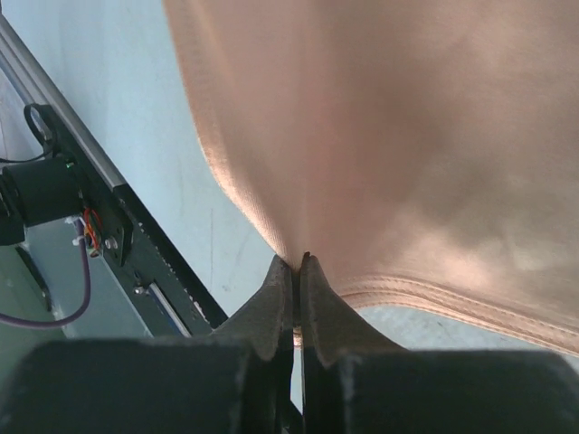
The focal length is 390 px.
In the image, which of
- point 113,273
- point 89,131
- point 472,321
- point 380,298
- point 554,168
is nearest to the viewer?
point 554,168

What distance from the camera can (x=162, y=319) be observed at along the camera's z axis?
1.269ft

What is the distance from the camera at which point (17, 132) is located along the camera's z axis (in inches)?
23.05

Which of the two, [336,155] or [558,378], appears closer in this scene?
[558,378]

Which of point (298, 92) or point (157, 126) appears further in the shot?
point (157, 126)

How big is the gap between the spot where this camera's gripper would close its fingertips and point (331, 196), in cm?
3.2

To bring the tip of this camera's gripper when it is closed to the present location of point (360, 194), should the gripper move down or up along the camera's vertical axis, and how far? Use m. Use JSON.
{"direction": "up", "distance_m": 0.026}

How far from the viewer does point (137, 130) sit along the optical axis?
0.312 m

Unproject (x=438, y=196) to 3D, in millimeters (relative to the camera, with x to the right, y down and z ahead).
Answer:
(57, -8, 146)

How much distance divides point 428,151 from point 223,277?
0.186 meters

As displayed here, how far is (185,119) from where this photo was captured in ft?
0.851

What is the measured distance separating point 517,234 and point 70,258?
0.619 metres

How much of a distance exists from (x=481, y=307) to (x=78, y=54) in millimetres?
377

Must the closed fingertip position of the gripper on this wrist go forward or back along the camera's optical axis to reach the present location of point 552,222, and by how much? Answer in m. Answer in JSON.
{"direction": "back", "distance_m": 0.029}

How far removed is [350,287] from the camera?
0.175 m

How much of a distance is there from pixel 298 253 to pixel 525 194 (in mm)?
77

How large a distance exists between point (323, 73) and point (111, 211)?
0.291 m

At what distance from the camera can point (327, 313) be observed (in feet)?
0.292

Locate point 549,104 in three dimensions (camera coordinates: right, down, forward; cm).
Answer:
(7.8, -3.4, 11.4)

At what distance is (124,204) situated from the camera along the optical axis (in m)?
0.371

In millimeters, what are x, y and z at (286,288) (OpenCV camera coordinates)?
(-1, 20, 107)

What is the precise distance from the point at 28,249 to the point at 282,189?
864 millimetres

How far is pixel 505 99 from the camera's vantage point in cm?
12.2

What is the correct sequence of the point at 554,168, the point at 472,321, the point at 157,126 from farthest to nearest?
the point at 157,126 > the point at 472,321 > the point at 554,168

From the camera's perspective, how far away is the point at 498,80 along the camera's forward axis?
122 millimetres

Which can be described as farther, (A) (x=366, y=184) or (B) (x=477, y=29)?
(A) (x=366, y=184)

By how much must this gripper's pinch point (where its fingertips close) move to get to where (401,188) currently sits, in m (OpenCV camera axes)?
(0.041, -0.028, 0.004)
